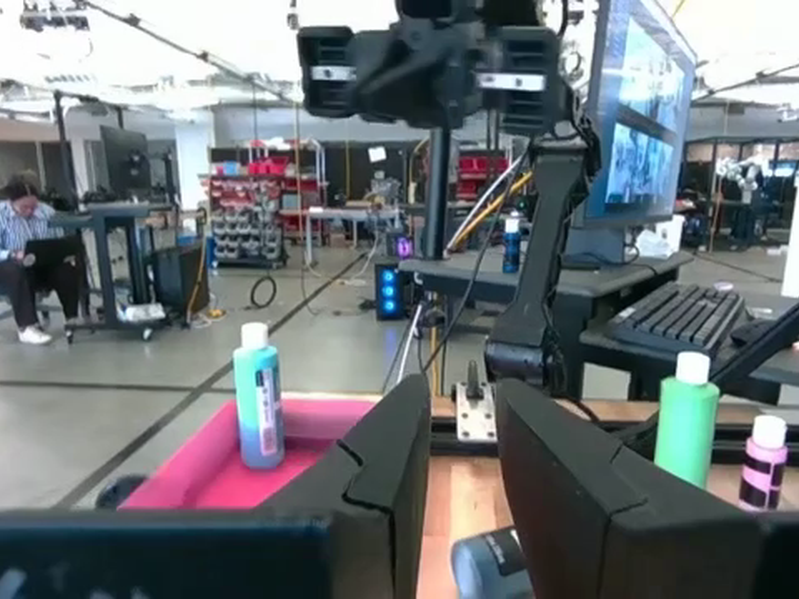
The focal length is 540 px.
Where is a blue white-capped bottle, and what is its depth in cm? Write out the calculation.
Position in the image: (258, 395)
Edges: (253, 323), (263, 467)
Span in pixels = √((263 - 253)² + (467 - 323)²) = 144 px
Real span ≈ 16.5 cm
Depth = focal length · real span / span in pixels = 540 · 16.5 / 144 = 61.9 cm
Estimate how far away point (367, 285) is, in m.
5.290
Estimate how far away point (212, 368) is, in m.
3.240
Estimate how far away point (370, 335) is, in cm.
394.1
